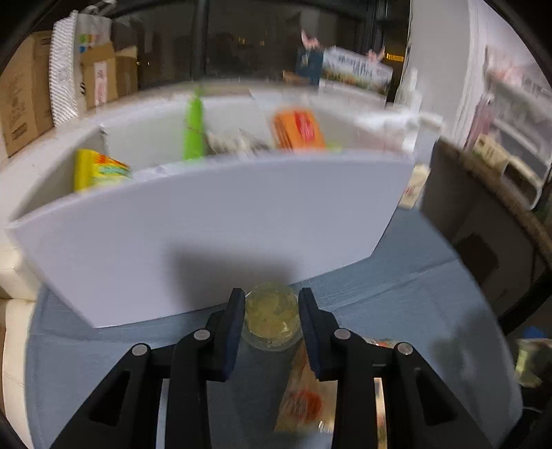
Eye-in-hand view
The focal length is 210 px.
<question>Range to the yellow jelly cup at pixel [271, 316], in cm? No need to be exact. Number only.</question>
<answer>12</answer>
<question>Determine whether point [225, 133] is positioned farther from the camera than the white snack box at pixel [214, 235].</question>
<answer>yes</answer>
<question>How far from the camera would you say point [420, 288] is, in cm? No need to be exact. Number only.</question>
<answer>19</answer>
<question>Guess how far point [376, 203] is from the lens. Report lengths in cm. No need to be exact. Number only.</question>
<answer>15</answer>
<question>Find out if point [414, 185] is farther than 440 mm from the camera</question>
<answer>no</answer>
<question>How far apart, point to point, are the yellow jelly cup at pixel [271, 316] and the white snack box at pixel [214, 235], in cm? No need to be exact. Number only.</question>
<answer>6</answer>
